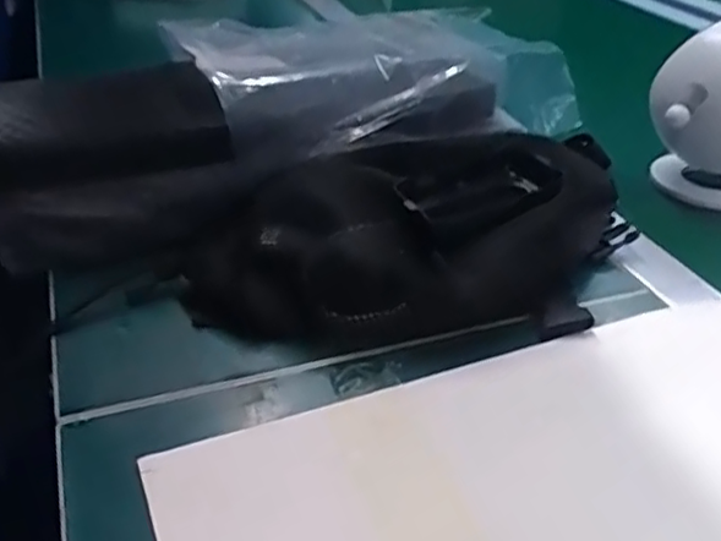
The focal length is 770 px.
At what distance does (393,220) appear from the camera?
448 millimetres

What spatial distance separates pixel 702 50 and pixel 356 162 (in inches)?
10.29

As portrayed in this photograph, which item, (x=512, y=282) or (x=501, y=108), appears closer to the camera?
(x=512, y=282)

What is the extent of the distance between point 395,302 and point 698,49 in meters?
0.297

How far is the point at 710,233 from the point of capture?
80.6cm

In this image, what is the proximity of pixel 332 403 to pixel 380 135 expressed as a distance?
7.88 inches

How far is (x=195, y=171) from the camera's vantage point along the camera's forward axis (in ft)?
1.570

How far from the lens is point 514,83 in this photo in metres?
0.544

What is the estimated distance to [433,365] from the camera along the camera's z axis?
1.346 feet

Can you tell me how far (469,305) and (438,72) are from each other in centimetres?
16.3

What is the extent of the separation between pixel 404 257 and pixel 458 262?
0.031 metres

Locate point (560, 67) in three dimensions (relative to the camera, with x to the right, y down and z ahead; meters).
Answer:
(0.143, -0.145, 0.549)

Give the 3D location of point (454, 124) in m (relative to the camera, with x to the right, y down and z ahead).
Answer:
(0.065, -0.101, 0.533)

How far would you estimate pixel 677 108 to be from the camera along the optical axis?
1.780 ft

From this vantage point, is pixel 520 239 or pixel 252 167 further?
pixel 252 167

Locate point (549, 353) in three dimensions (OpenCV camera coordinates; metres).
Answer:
(0.103, 0.045, 0.417)

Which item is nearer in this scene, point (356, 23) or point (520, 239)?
point (520, 239)

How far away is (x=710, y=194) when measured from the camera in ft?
2.022

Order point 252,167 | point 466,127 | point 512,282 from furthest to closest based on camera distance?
point 466,127 > point 252,167 > point 512,282

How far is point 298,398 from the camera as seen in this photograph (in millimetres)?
393

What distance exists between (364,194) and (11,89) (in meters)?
0.268

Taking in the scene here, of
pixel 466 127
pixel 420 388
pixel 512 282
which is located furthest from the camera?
pixel 466 127

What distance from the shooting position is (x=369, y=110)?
50.4 cm
